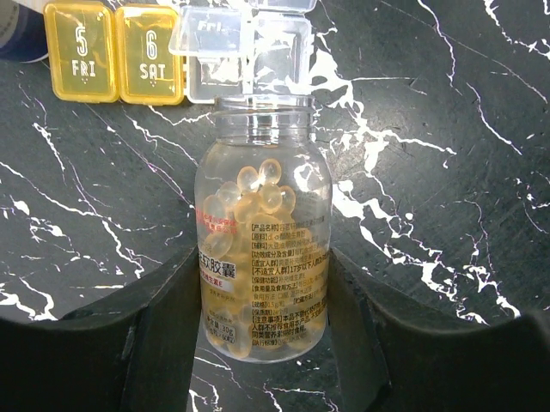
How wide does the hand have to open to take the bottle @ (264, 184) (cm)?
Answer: 4.7 centimetres
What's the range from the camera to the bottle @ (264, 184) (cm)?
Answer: 10.6 centimetres
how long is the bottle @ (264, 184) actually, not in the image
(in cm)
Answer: 9.0 centimetres
